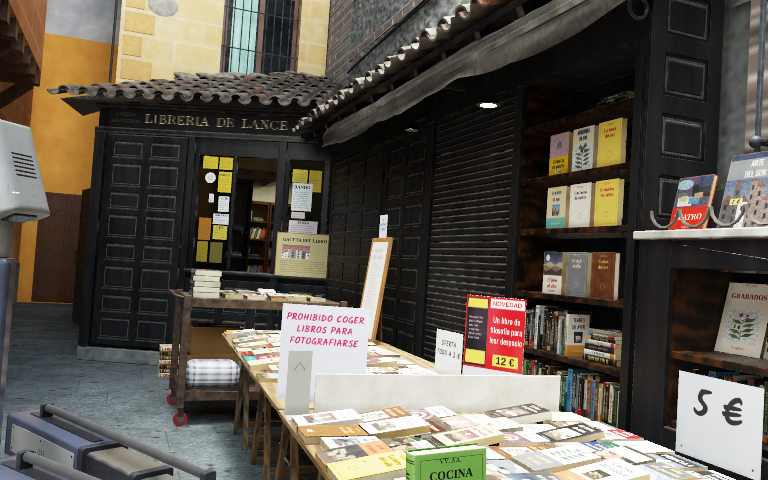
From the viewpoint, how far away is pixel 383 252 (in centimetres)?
488.5

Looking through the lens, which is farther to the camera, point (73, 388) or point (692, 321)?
point (73, 388)

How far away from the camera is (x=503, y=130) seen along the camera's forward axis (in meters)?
4.123

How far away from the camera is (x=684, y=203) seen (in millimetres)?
2891

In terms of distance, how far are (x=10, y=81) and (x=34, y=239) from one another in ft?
25.655

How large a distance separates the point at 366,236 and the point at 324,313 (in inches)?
139.47

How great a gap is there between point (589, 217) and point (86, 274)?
20.192 ft

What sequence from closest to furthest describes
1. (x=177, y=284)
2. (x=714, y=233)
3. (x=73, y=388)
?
1. (x=714, y=233)
2. (x=73, y=388)
3. (x=177, y=284)

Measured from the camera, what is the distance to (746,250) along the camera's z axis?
2.435m

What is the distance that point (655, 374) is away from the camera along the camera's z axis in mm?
2795

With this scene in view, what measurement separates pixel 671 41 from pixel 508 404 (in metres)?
1.784

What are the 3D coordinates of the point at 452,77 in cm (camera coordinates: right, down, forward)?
(39.6, -93.9, 385.4)

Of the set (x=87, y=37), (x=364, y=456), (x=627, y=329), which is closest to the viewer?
(x=364, y=456)

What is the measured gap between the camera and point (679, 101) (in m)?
3.035

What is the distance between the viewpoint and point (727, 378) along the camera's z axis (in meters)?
2.560

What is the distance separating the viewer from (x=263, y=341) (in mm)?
4211

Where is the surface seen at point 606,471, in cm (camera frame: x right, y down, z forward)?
(61.1, 63.6, 183.2)

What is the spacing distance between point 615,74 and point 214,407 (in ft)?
13.437

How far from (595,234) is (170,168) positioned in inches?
217.66

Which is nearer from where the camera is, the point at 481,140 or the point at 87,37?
the point at 481,140

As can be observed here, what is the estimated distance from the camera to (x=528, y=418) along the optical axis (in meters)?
2.508

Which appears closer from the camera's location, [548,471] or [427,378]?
[548,471]

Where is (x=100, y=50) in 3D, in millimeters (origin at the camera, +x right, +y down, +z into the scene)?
(-6382, -4266, 15019)
